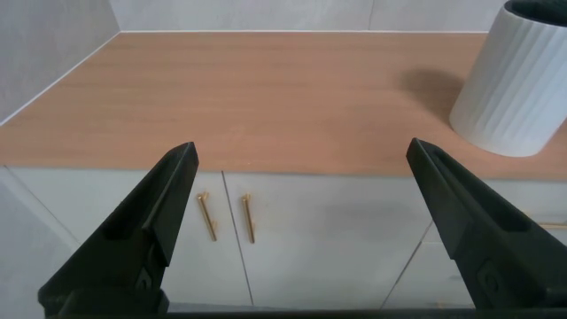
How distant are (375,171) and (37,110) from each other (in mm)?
661

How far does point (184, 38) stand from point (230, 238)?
614mm

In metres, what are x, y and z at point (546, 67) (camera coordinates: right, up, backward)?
(0.339, 0.123, -0.370)

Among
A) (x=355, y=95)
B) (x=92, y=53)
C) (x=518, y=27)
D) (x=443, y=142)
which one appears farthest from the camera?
(x=92, y=53)

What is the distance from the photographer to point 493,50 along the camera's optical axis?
41.2 cm

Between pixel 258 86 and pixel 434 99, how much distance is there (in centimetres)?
37.2

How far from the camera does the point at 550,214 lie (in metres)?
0.550

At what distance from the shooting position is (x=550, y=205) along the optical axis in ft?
1.730

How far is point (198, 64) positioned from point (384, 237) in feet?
1.980

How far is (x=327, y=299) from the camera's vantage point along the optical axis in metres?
0.916

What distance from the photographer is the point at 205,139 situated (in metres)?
0.499

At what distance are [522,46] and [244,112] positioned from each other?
432mm

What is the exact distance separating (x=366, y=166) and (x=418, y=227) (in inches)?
9.13

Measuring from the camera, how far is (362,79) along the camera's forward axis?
662 mm

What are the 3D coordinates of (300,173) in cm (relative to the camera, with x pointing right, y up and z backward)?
(2.9, -1.6, -47.4)

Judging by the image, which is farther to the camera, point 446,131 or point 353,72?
point 353,72

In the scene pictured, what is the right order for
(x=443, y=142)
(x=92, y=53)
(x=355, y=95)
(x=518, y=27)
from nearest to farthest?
(x=518, y=27)
(x=443, y=142)
(x=355, y=95)
(x=92, y=53)

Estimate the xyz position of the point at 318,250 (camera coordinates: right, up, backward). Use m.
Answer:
(0.082, -0.200, -0.666)

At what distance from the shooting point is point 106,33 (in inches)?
32.12

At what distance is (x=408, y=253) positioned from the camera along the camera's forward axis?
0.660m

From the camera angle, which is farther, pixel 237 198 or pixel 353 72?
pixel 353 72

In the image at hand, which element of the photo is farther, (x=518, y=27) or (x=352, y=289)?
(x=352, y=289)

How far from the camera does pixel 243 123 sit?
20.99 inches
